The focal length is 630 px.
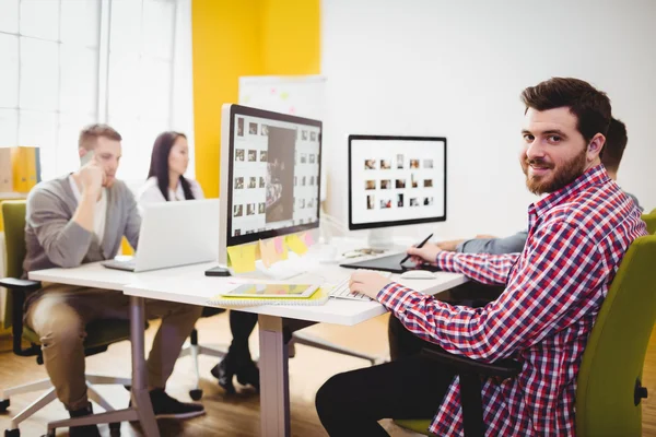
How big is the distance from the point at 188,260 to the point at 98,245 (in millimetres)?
590

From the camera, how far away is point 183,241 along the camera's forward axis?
2.21 m

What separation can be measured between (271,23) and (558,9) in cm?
235

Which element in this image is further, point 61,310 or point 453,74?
point 453,74

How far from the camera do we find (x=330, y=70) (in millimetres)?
5109

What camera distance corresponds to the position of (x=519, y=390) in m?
1.36

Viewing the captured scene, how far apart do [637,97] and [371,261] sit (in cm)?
263

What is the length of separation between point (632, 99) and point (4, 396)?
12.6ft

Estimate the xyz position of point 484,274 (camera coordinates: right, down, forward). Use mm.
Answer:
(488, 175, 1969)

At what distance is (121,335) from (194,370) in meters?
0.94

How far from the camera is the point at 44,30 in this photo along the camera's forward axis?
3.97 m

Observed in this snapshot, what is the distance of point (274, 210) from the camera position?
80.8 inches

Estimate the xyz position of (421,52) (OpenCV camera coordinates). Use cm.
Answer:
(69, -123, 469)

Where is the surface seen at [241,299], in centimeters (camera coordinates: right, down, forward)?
(-21, 20, 156)

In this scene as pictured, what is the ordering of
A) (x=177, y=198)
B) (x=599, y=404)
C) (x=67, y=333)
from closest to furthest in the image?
(x=599, y=404) → (x=67, y=333) → (x=177, y=198)

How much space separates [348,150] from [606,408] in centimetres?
158

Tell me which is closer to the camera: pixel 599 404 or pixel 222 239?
pixel 599 404

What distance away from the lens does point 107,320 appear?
93.9 inches

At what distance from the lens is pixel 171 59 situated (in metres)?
4.86

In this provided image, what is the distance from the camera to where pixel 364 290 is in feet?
5.26

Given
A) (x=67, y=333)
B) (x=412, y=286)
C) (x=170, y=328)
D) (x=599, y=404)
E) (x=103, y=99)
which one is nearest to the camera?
(x=599, y=404)

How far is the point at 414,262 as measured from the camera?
7.17 feet

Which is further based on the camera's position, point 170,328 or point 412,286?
point 170,328
